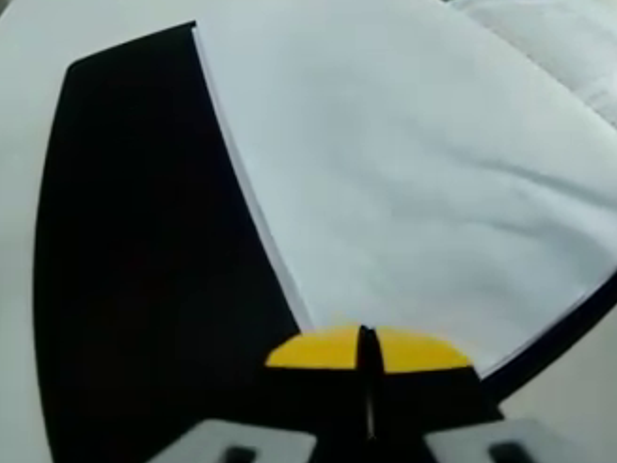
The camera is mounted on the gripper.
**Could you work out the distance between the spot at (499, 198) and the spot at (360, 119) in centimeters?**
7.9

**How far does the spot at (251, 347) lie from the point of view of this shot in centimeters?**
13.2

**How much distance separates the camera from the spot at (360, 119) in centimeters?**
19.0

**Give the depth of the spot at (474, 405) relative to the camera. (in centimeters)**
7.0

